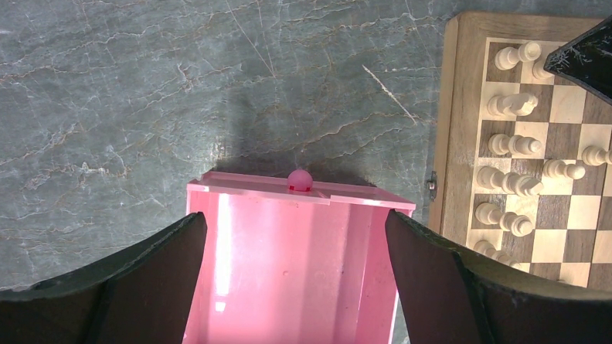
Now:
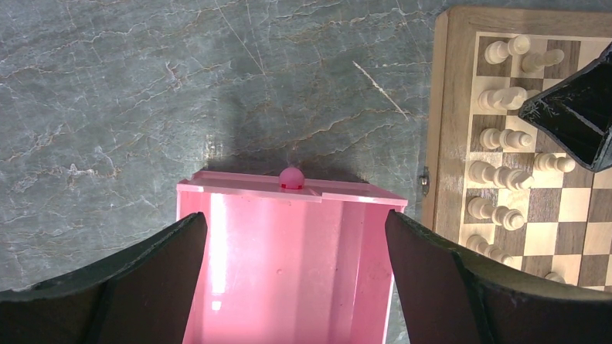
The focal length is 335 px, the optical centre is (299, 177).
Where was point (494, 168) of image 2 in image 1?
[503, 173]
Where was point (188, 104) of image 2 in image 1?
[198, 105]
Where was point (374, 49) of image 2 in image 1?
[384, 53]
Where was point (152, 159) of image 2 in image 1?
[162, 159]
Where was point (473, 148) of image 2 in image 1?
[481, 154]
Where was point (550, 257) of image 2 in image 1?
[558, 264]
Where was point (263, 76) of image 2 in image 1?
[273, 78]
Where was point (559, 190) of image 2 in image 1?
[568, 197]
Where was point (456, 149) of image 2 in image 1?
[464, 154]
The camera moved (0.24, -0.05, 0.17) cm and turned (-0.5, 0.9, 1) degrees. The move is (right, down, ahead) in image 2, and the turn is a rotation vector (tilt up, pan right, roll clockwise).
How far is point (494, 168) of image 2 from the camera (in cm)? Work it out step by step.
Match in image 1: (503, 173)
Lens distortion: small
Corrected for the turn = (503, 173) rotated by (0.5, -0.9, -1) degrees = (496, 167)
Parallax in x = 496 - 494 = 2 px, too small to triangulate
Estimated depth ≈ 27.9 cm
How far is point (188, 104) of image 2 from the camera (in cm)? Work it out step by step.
Match in image 1: (198, 105)
Lens distortion: small
Corrected for the turn = (198, 105) rotated by (0.5, -0.9, -1) degrees = (191, 103)
Parallax in x = 191 - 188 = 3 px, too small to triangulate
Estimated depth ≈ 26.8 cm
